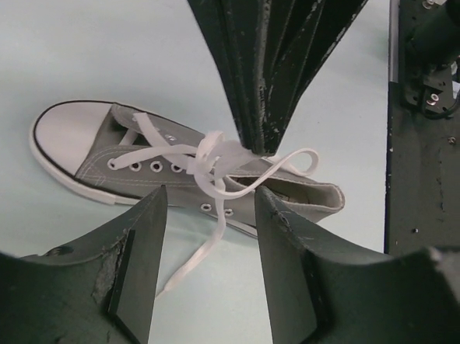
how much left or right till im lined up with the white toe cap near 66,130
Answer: Close to 11.5 centimeters left.
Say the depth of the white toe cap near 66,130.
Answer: It's about 24.0 centimeters away.
